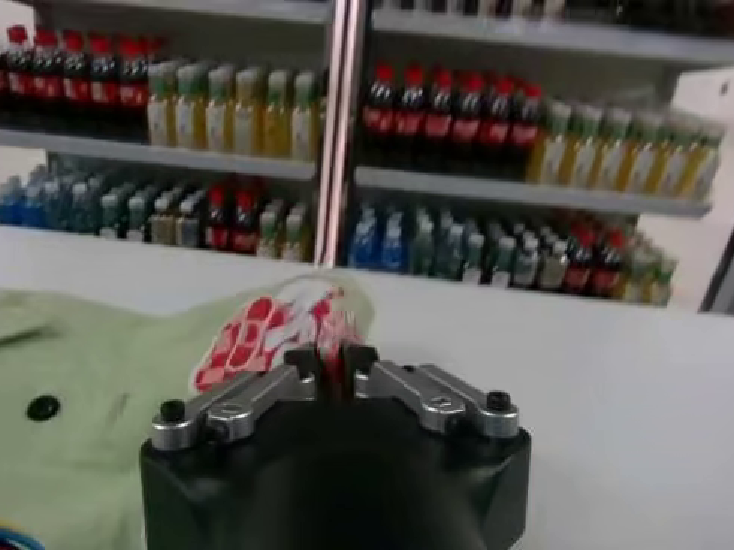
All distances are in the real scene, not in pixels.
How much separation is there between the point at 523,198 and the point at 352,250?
1.458ft

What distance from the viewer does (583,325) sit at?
42.2 cm

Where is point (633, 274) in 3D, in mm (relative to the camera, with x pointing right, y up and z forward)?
(670, 2, 1274)

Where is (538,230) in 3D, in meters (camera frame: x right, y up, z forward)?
(0.478, 0.123, 1.400)

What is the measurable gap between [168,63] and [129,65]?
97 mm

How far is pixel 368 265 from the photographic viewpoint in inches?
50.92

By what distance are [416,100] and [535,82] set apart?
0.45 meters

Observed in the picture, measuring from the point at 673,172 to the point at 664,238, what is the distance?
17.87 inches

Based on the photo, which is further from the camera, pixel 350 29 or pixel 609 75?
pixel 609 75

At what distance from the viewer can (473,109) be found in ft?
3.89

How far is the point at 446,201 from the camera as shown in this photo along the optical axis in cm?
145.1

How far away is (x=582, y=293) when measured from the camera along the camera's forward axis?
4.309 feet

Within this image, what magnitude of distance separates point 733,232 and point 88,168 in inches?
66.69

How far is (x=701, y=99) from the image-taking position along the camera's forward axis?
139.8 cm

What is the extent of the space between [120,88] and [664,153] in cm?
131.4

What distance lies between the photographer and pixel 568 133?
1.20 m

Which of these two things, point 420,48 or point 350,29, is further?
point 420,48

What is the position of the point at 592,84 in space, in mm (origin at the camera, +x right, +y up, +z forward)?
(645, 547, 1440)

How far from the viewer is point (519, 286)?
1307mm

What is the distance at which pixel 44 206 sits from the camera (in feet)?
4.05
